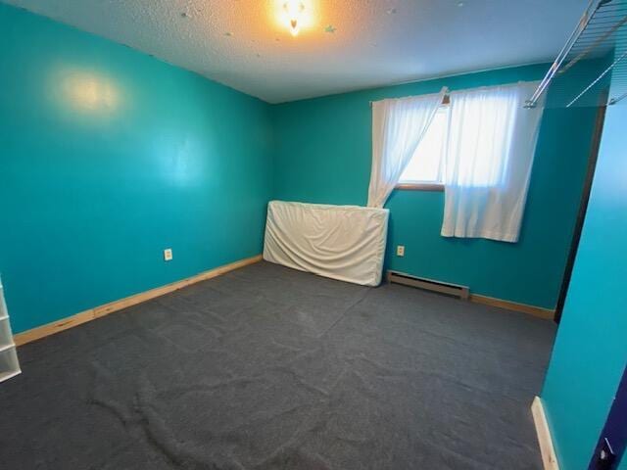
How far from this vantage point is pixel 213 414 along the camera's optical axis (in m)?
1.22

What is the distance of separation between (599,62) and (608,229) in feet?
6.55

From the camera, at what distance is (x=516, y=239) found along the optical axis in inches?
91.0

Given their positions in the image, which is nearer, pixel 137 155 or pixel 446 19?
pixel 446 19

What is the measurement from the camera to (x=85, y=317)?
6.53 ft

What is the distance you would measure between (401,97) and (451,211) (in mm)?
1270

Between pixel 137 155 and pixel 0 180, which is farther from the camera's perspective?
pixel 137 155

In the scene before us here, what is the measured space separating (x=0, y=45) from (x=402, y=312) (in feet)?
10.6

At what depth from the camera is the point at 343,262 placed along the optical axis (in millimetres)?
2998

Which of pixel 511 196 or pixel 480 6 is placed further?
pixel 511 196

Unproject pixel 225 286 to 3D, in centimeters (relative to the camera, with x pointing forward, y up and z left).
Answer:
(272, -54, 92)

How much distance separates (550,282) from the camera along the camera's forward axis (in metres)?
2.25

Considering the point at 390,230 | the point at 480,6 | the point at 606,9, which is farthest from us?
the point at 390,230

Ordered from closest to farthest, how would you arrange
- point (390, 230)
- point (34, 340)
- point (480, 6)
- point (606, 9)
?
1. point (606, 9)
2. point (480, 6)
3. point (34, 340)
4. point (390, 230)

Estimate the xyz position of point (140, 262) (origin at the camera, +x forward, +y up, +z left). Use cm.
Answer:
(233, -25, 155)

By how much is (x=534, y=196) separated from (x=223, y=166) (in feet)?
10.0

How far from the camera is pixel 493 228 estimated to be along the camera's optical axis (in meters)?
2.39

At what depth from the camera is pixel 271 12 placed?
154 cm

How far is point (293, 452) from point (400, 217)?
2.34 meters

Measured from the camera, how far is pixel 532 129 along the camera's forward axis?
213cm

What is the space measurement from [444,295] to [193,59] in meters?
3.19

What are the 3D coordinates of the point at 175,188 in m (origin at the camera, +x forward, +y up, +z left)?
(2.54, 0.45, 1.34)

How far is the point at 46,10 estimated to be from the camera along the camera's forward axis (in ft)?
5.15
